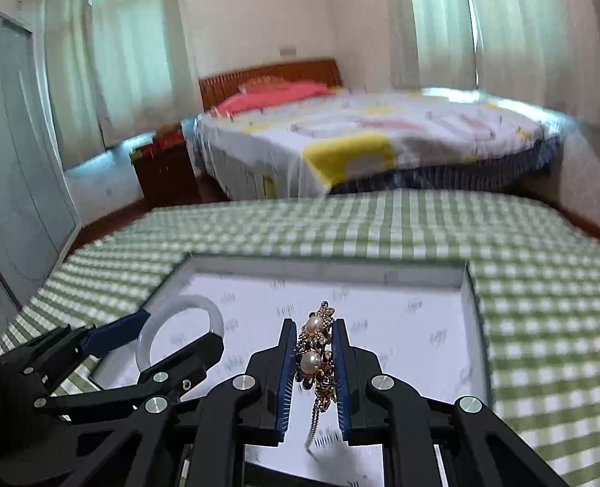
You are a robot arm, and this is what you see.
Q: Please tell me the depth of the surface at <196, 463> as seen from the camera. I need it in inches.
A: 1.7 in.
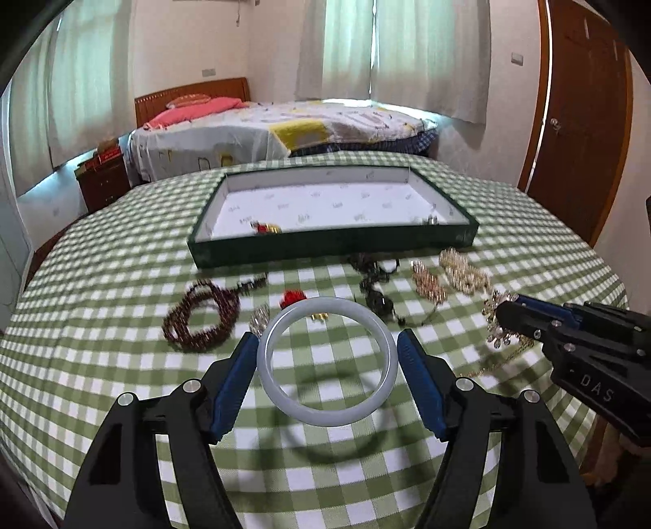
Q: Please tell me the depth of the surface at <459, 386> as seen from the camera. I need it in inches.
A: 2.8 in.
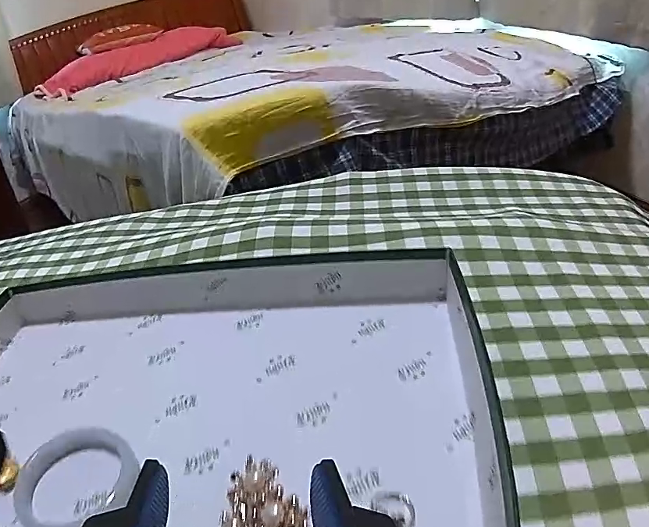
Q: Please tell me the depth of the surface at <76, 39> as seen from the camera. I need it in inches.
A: 82.9 in.
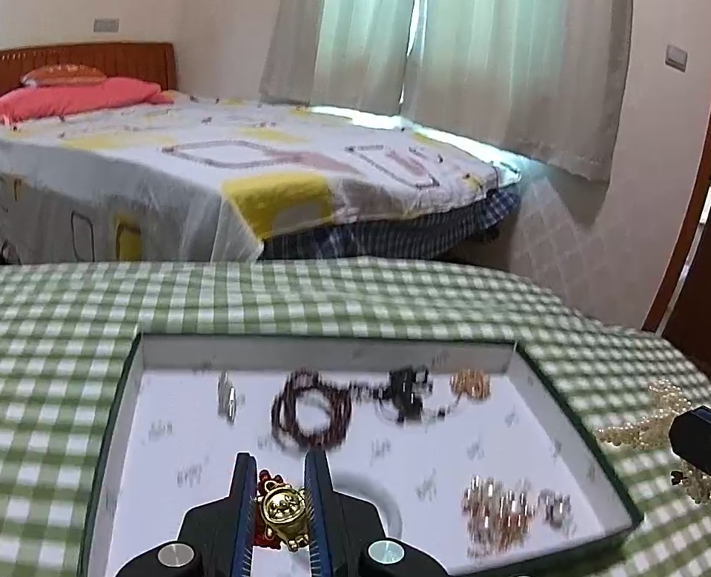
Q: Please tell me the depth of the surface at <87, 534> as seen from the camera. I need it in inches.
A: 6.2 in.
